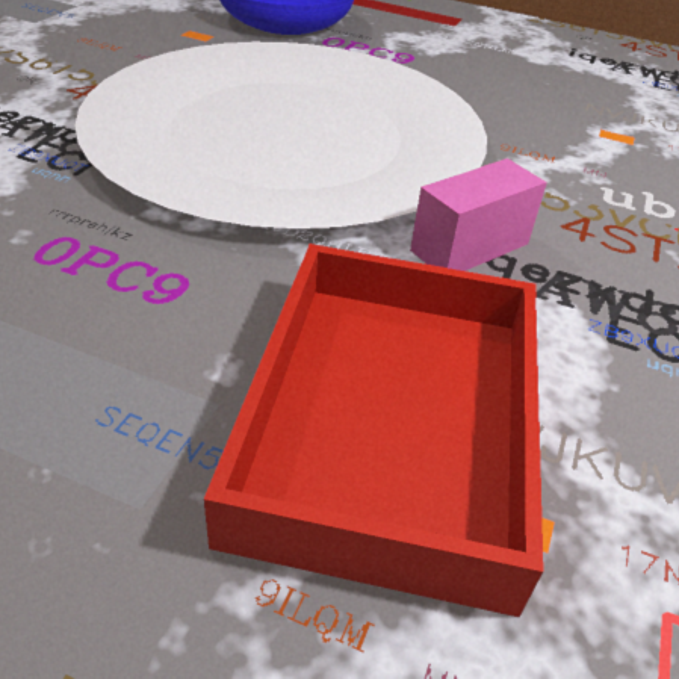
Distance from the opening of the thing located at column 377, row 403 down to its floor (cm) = 2.5
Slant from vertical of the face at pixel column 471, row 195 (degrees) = 90
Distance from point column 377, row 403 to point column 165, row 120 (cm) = 27.7
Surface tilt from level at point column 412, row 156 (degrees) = 16
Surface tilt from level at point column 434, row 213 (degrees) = 90
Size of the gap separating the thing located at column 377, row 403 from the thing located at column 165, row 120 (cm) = 3.5
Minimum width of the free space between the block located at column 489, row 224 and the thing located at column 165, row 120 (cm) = 1.3
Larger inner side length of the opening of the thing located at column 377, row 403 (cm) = 13.4
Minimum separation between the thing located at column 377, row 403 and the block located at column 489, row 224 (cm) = 3.1
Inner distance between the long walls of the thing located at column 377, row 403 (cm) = 9.6
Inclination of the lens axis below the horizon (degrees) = 43
